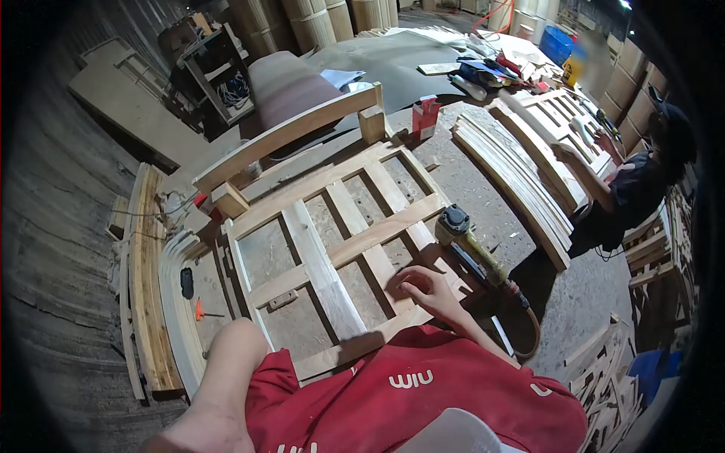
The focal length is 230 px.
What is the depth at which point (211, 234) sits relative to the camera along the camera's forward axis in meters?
0.77

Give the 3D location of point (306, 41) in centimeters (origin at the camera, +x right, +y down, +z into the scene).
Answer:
(-42.6, -162.2, 144.0)

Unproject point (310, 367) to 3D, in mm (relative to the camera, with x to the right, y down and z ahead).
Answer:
(-112, 331, 494)

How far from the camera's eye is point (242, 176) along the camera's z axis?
794 mm

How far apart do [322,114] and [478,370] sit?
0.69 m

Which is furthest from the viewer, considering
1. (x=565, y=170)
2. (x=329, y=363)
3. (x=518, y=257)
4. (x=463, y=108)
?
(x=463, y=108)

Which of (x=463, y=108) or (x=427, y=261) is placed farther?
(x=463, y=108)

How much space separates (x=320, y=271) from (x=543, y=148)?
1017 millimetres

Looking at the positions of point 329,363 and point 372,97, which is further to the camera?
point 372,97

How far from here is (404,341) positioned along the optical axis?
400 mm

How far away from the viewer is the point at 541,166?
2.211 feet

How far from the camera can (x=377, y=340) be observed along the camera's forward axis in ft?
1.66

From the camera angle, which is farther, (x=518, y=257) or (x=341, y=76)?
(x=341, y=76)

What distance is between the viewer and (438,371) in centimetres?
26.3

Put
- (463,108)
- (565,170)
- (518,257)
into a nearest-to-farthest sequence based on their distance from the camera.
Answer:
(518,257), (565,170), (463,108)

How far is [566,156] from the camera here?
55.0 cm

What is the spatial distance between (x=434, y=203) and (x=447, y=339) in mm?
377

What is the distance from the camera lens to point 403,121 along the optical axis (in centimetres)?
78.4

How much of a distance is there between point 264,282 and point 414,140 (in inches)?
26.02

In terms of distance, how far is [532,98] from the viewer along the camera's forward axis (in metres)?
0.80

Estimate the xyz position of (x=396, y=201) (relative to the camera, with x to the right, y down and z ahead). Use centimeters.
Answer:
(11.1, -8.7, 62.7)

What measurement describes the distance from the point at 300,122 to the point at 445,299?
0.59 metres

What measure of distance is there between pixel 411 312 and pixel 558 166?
843 millimetres
